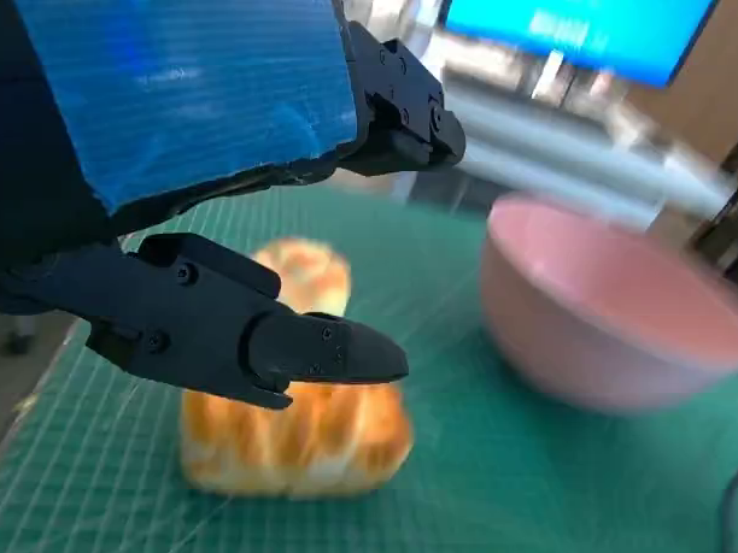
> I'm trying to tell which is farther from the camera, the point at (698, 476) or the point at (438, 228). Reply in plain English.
The point at (438, 228), it's more distant.
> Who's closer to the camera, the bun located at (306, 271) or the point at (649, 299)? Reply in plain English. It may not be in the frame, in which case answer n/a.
I'd say the bun located at (306, 271).
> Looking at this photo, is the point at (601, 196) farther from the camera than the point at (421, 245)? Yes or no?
Yes
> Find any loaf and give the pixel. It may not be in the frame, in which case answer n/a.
(300, 440)
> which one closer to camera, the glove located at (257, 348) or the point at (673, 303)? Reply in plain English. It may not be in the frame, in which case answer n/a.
n/a
